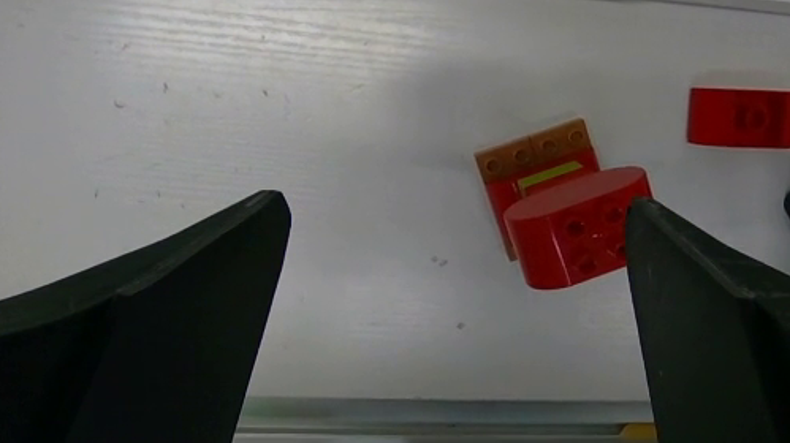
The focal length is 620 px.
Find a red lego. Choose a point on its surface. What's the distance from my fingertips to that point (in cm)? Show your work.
Where the fingertips would meet: pixel (448, 208), depth ~ 14.9 cm
Red lego: pixel (738, 117), depth ~ 33.8 cm
Forward = object depth - fingertip depth = 33.8 - 14.9 = 18.9 cm
Right of the fingertips ~ 15.1 cm
Down from the fingertips ~ -2.8 cm
Straight-line distance = sqrt(forward**2 + right**2 + down**2) = sqrt(18.9**2 + 15.1**2 + (-2.8)**2) = 24.4 cm
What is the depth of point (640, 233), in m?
0.133
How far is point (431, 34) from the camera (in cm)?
33.6
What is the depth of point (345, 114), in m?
0.336
